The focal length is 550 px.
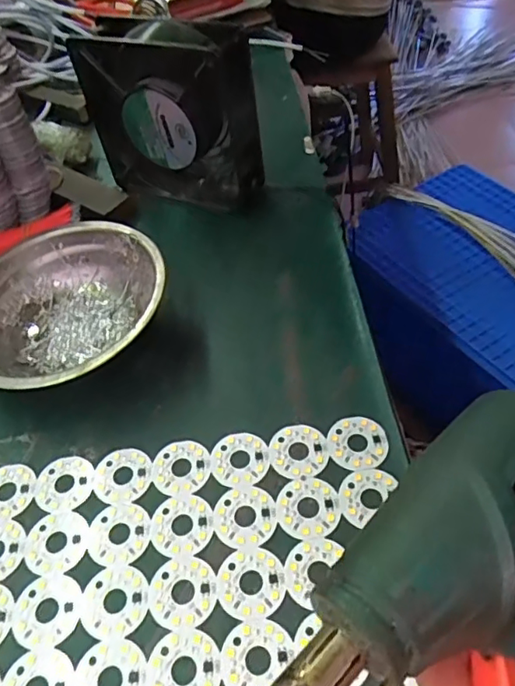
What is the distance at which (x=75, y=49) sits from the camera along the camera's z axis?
36.6cm

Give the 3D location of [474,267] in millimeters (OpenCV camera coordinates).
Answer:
(410, -143, 1028)

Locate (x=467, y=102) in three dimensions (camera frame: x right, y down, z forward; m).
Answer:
(0.741, -0.848, 1.920)

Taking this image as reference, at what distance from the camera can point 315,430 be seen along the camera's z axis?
29.1cm

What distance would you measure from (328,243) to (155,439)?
18.2cm

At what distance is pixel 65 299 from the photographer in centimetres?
37.1

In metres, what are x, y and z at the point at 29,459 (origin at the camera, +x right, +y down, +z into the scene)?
(-0.124, 0.063, 0.297)

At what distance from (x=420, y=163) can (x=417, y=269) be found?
0.801 m

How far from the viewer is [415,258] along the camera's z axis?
1.049 meters

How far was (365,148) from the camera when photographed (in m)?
1.765

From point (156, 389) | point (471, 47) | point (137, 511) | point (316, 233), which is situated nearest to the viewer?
point (137, 511)

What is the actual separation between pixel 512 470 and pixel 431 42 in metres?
2.509

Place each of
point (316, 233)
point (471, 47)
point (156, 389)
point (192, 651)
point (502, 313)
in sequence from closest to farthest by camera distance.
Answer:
1. point (192, 651)
2. point (156, 389)
3. point (316, 233)
4. point (502, 313)
5. point (471, 47)

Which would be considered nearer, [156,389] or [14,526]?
[14,526]

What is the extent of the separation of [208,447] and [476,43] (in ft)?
8.022

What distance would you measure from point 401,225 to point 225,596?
0.993 meters

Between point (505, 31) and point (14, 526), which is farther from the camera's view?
point (505, 31)

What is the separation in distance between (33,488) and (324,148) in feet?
5.330

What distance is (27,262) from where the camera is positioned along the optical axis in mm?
362

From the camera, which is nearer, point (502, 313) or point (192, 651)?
point (192, 651)

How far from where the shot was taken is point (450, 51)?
217.4 cm

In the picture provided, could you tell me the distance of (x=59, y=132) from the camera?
0.471 metres

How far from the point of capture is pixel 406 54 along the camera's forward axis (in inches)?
83.10
